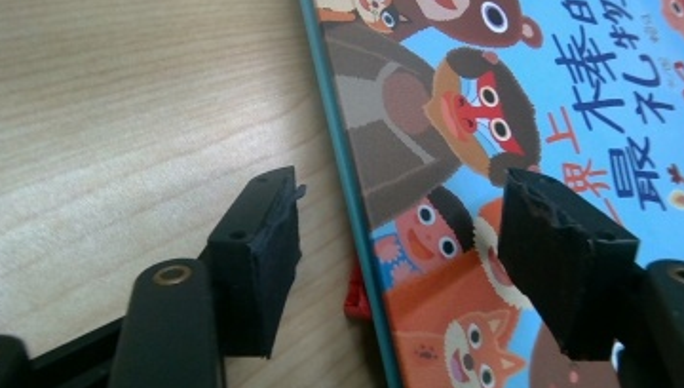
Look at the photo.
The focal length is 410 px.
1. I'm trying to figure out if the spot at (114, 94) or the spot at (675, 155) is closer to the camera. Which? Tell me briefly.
That's the spot at (114, 94).
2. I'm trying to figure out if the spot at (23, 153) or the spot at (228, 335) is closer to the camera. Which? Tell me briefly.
That's the spot at (228, 335).
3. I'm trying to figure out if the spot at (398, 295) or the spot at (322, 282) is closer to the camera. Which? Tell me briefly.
That's the spot at (398, 295).
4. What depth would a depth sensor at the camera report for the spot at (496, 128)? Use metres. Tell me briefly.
About 0.110 metres.
